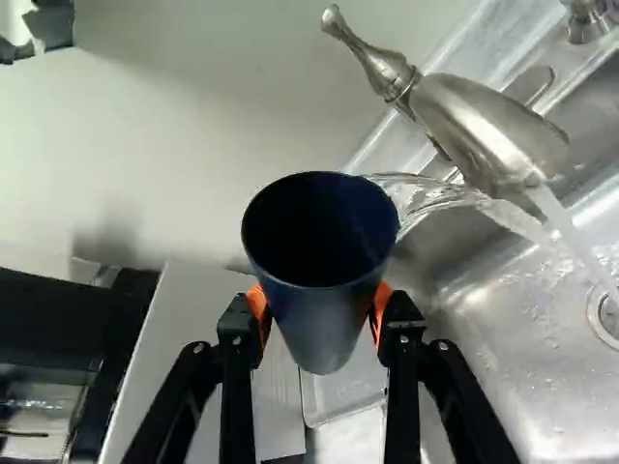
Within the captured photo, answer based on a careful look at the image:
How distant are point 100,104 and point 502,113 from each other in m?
0.50

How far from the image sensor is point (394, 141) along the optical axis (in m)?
0.42

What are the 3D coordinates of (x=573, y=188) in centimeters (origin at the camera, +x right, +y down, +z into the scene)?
(40.3, -8.3, 35.7)

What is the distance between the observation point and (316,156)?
1.465 ft

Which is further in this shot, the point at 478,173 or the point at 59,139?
the point at 59,139

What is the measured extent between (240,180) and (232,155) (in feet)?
0.17

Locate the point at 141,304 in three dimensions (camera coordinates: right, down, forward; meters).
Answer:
(-0.322, 0.114, 0.419)

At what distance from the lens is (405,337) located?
5.01 inches

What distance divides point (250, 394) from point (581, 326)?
19.46 inches

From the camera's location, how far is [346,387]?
400 millimetres

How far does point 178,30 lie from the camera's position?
0.965 feet

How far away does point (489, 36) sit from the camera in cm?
32.3

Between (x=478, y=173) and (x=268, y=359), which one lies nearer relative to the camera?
(x=478, y=173)

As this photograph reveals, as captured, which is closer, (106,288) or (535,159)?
(535,159)

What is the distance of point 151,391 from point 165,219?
32.5 centimetres

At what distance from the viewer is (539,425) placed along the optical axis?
334 mm

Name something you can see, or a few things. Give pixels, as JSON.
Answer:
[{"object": "cup", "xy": [325, 280]}]

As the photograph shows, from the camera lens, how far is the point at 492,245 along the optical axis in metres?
0.44
